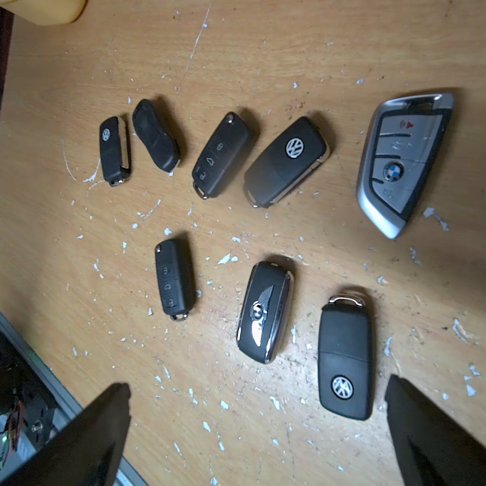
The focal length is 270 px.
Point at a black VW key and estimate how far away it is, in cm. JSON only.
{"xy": [347, 361], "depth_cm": 16.4}
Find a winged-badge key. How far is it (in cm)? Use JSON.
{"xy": [261, 310], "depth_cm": 19.2}
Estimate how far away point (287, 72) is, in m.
0.207
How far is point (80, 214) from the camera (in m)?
0.346
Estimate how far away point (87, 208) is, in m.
0.337
